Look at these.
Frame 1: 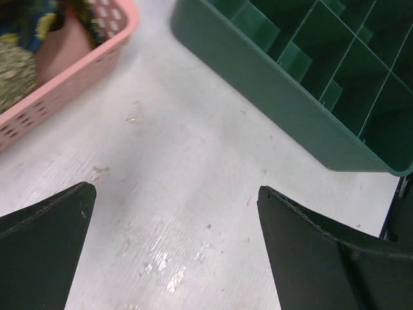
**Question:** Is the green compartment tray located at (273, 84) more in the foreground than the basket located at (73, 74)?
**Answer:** nope

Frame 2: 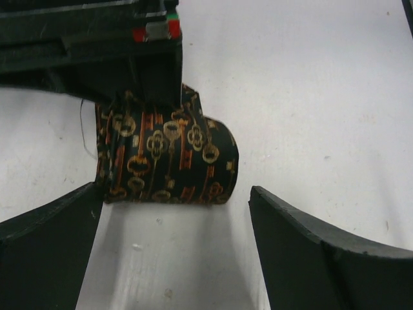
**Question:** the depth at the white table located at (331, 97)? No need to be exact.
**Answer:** roughly 24 cm

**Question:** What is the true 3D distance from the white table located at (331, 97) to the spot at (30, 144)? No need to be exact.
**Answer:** roughly 24 cm

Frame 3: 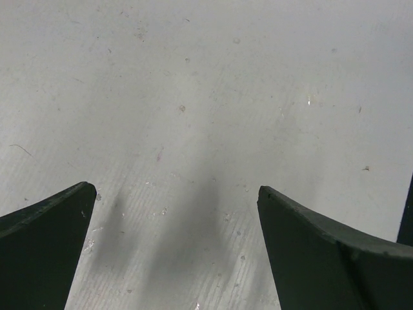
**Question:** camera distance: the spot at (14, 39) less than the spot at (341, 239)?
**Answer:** nope

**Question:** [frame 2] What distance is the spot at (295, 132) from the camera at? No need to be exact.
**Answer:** roughly 22 cm

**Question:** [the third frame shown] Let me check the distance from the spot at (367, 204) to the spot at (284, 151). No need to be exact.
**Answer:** roughly 8 cm

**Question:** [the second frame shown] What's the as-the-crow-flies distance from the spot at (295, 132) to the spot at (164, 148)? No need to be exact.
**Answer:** roughly 12 cm

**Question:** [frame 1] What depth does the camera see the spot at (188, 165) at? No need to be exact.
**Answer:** roughly 30 cm

